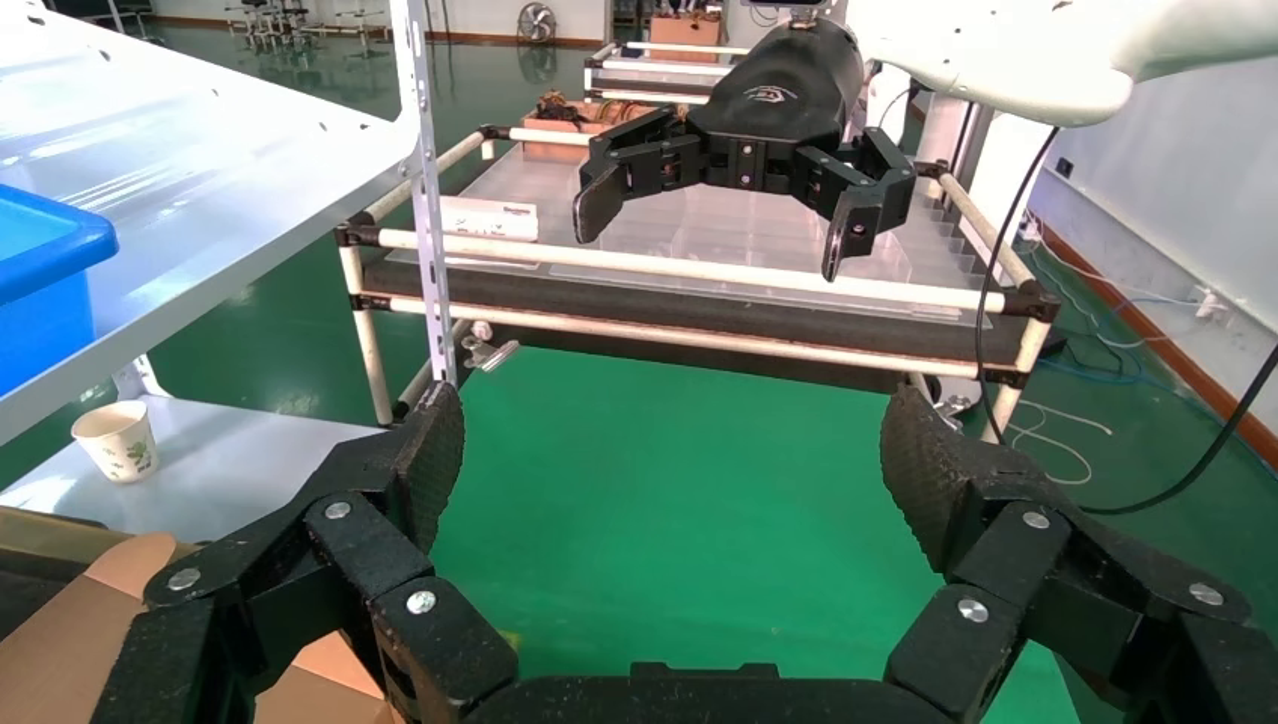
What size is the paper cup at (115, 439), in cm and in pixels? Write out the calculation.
Actual span ≈ 9.7 cm
Endpoints: (104, 406), (129, 482)
Span in pixels = √((129 - 104)² + (482 - 406)²) = 80 px
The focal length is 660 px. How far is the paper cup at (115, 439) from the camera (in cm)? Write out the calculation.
Depth = focal length · actual span / span in pixels = 660 · 9.7 / 80 = 80.0 cm
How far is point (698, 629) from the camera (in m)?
0.519
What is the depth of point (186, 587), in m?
0.089
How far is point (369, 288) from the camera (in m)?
1.074
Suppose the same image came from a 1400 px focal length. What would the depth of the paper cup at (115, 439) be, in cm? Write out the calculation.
Depth = focal length · actual span / span in pixels = 1400 · 9.7 / 80 = 169.7 cm
